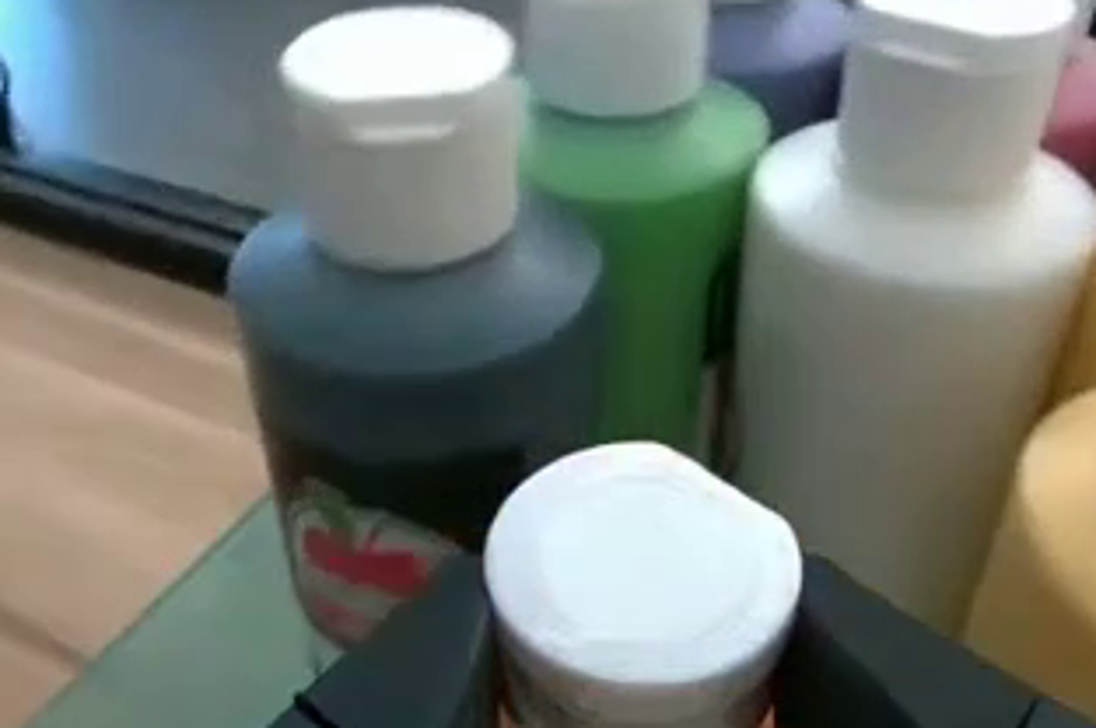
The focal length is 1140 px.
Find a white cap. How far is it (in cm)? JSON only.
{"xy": [642, 565], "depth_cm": 9.8}
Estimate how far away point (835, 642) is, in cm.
8.7
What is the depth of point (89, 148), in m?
2.250
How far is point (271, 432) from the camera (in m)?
0.152
